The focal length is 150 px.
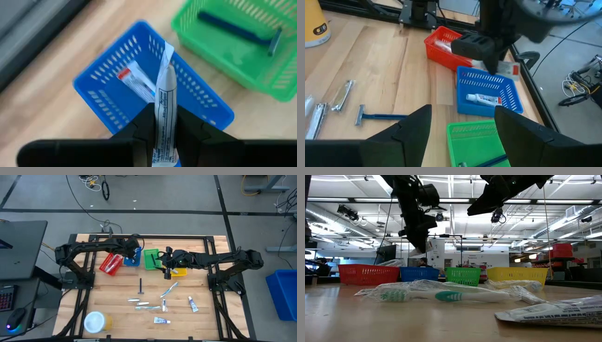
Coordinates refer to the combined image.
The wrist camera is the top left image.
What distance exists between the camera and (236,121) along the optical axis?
0.211m

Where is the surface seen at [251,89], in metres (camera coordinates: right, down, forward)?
(0.143, 0.007, 0.210)

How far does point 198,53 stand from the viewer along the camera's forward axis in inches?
7.82

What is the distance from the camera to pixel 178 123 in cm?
8.3

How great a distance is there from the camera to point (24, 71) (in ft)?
0.781

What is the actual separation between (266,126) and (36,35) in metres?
0.361

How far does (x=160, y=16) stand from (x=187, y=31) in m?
0.048

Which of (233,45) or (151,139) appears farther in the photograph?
(233,45)

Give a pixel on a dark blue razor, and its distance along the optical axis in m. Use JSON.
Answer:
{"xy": [239, 28], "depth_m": 0.210}

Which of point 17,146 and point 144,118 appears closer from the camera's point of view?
point 144,118

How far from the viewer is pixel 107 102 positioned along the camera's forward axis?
203 millimetres

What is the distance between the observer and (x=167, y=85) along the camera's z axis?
0.076 meters

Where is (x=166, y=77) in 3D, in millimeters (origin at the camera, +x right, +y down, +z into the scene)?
(9, -4, 75)

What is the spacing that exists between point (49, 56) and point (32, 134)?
12.4 cm

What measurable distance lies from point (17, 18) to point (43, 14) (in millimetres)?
49

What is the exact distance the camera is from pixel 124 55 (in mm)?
200

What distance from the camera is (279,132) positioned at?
8.10 inches

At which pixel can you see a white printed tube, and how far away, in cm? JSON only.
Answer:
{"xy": [165, 88], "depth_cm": 7.6}

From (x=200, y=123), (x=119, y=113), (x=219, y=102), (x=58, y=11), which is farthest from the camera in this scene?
(x=58, y=11)
